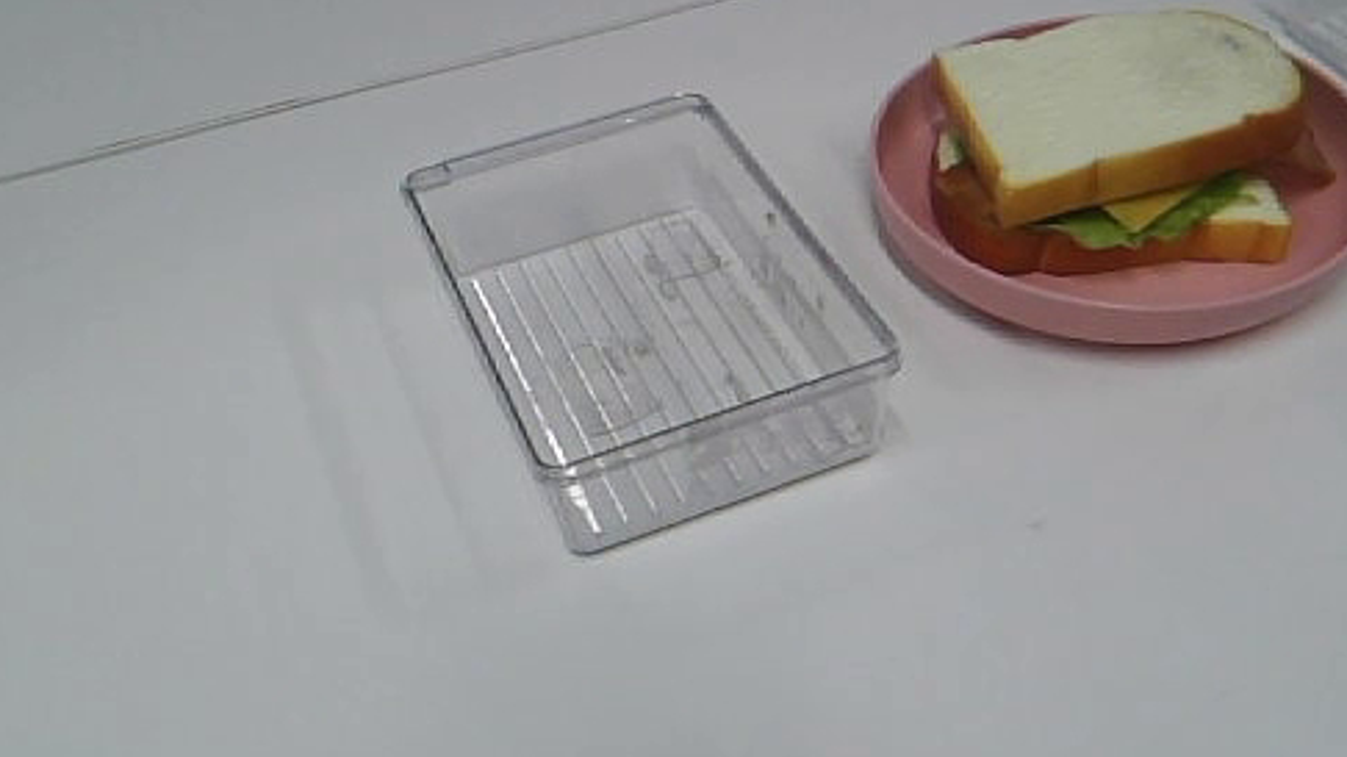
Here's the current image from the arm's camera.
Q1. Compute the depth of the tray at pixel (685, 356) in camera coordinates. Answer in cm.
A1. 54.5

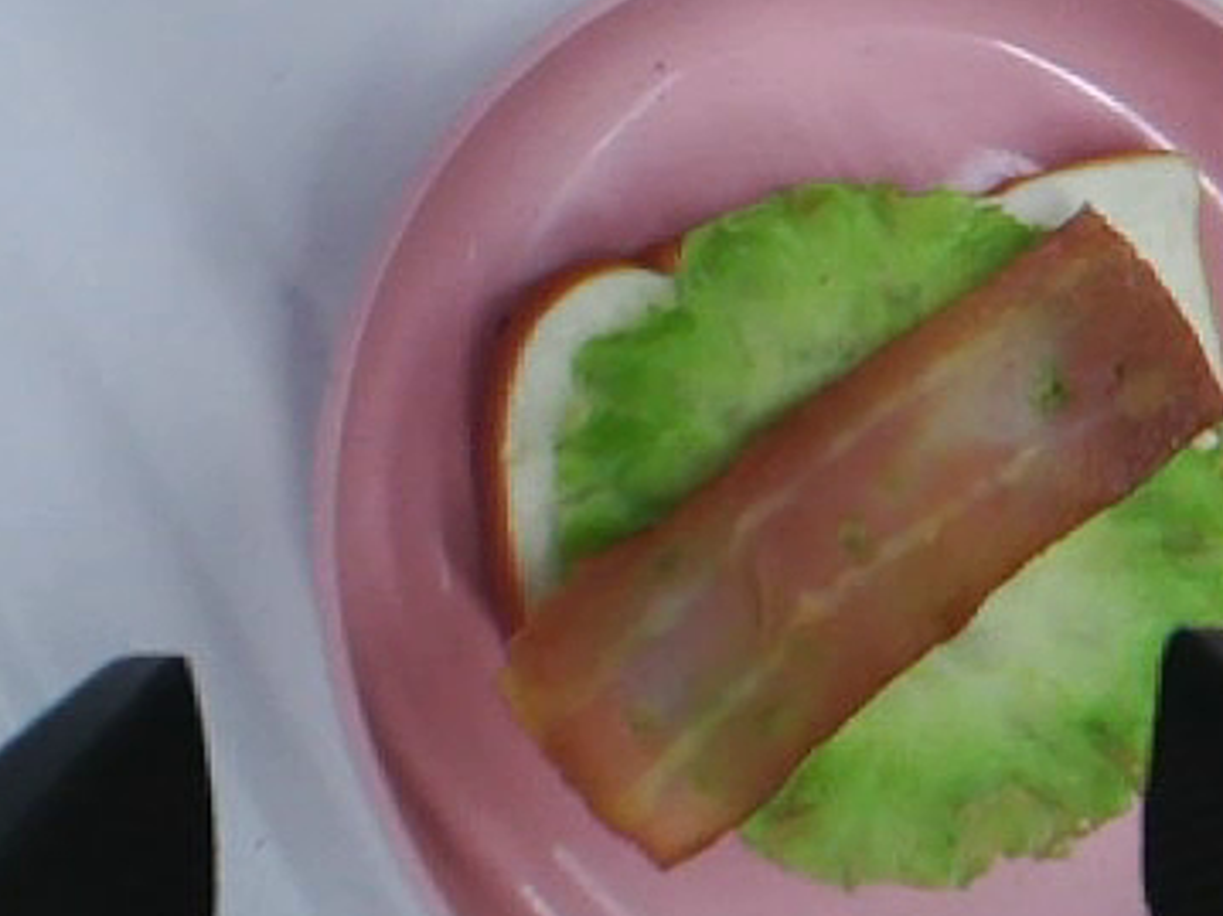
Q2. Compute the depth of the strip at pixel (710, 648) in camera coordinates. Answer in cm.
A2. 26.0

